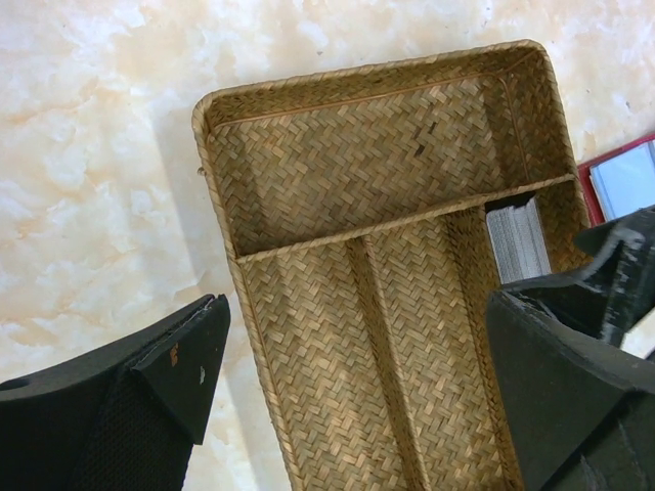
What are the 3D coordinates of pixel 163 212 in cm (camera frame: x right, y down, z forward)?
(-11.6, -2.4, 32.0)

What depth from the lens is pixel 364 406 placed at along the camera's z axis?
13.49 inches

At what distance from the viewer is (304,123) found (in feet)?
1.096

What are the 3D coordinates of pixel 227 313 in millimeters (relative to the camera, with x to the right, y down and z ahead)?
(-34, 23, 152)

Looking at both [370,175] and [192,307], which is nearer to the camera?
[192,307]

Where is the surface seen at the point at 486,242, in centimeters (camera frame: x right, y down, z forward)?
(11.1, -0.2, 30.1)

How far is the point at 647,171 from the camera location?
1.235 ft

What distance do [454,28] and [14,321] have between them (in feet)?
1.291

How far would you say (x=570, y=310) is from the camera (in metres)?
0.211

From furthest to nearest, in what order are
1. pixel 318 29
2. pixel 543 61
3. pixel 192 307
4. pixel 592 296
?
pixel 318 29 → pixel 543 61 → pixel 592 296 → pixel 192 307

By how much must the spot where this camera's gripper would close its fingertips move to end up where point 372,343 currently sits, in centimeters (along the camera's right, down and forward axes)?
(2.5, 5.6, 19.3)

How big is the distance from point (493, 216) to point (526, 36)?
19.3 centimetres

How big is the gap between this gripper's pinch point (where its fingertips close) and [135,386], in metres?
0.077

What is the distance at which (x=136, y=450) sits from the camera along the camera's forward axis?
0.296 ft

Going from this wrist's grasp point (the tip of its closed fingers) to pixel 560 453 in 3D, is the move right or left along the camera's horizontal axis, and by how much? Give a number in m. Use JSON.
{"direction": "right", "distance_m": 0.041}

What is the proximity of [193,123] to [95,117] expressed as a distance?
0.356 ft

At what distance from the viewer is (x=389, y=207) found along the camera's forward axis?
0.347 meters

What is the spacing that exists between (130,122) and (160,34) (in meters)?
0.067

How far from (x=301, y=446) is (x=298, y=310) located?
0.338 feet

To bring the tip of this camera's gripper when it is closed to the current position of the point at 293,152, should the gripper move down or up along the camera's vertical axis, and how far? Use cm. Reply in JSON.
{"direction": "up", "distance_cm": 8.9}

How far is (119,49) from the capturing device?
317mm

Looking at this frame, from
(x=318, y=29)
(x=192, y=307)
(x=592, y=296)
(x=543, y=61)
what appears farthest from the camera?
(x=318, y=29)

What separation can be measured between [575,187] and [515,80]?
0.340 feet

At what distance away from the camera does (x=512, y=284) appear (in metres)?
0.254

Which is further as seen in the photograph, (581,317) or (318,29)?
(318,29)

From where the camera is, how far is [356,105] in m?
0.341

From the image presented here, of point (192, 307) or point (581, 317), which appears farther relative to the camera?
point (581, 317)
